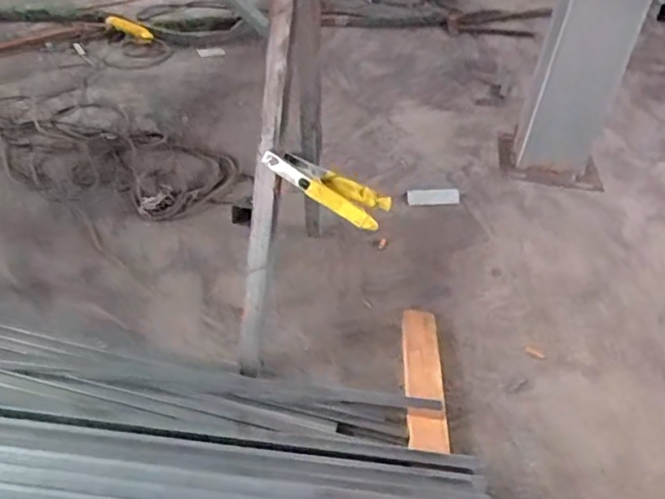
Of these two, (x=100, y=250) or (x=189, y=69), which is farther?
(x=189, y=69)

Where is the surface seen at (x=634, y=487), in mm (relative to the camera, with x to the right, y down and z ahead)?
(446, 352, 888)

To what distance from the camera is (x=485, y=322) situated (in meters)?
1.13

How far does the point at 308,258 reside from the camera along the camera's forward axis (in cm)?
127.9

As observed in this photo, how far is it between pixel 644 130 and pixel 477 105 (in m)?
0.52

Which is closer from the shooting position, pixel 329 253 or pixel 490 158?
pixel 329 253

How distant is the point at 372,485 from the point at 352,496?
3.6 centimetres

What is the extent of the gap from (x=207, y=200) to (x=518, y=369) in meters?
0.80

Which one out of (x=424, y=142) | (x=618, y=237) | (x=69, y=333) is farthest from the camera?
(x=424, y=142)

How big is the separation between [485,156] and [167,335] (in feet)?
3.42

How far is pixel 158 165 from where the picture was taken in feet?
5.01

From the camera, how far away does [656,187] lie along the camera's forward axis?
5.112ft

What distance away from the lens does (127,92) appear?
2.02 m

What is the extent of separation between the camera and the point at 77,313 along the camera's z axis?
1.09 meters

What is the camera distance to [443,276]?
1.23 m

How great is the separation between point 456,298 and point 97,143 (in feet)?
3.48

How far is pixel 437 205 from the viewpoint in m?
1.46

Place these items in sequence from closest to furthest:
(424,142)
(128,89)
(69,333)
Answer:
(69,333)
(424,142)
(128,89)

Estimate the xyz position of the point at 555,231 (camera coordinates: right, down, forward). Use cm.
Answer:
(50.9, -4.2, 137.2)

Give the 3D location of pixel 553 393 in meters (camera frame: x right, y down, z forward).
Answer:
(0.374, 0.243, 1.015)

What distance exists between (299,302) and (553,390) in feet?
1.61

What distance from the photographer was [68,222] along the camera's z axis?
1.35 metres

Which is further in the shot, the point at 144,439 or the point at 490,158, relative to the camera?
the point at 490,158
